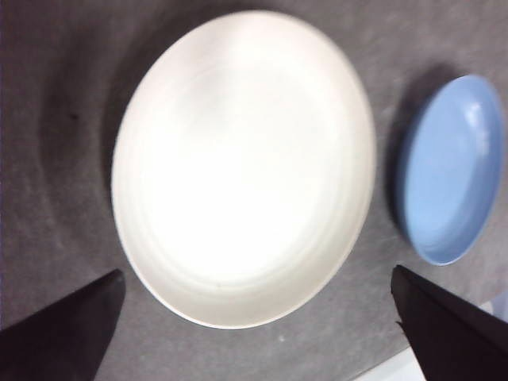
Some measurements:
(1) Do you know how far the fingertips are from the white plate at (x=242, y=162)? (in inches)
Solution: ~5.5 in.
(2) With respect to the gripper, is the blue plate at (x=456, y=170) located on the left or on the right?
Solution: Right.
(3) How far forward along the gripper's axis does the blue plate at (x=456, y=170) sit relative to the gripper's fingertips? (in inches)
Solution: ~11.5 in.
